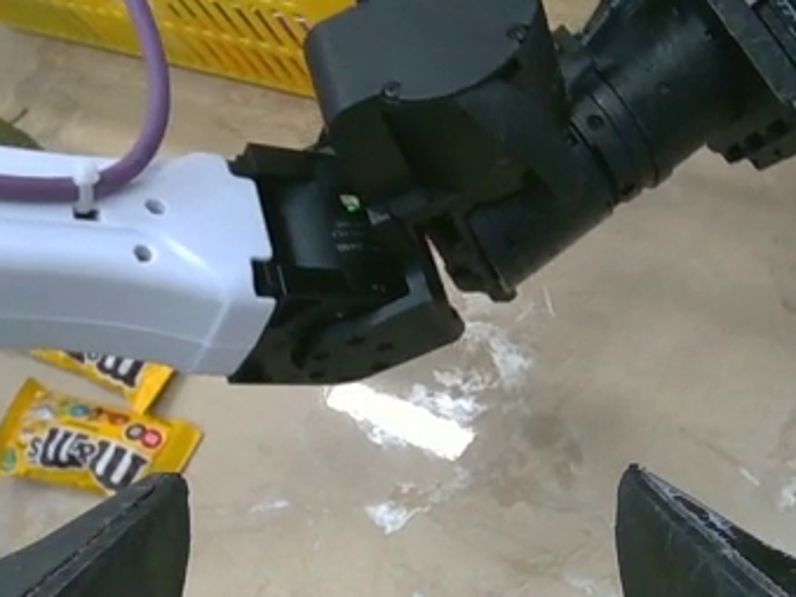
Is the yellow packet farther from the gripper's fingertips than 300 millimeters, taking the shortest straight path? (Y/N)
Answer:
Y.
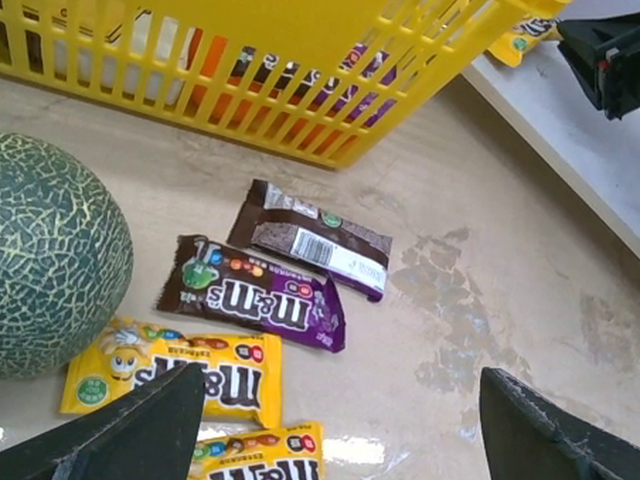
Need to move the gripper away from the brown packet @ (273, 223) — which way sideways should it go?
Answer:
right
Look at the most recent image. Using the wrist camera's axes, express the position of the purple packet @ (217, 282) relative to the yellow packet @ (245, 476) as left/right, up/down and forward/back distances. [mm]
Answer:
left by 31, up by 113, forward by 52
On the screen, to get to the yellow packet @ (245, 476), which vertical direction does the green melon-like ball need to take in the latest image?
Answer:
down
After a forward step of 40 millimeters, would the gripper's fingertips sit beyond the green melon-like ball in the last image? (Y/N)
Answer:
N.
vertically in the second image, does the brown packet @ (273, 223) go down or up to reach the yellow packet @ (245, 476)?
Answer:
down
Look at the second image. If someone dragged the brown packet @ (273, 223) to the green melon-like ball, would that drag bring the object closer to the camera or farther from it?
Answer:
closer
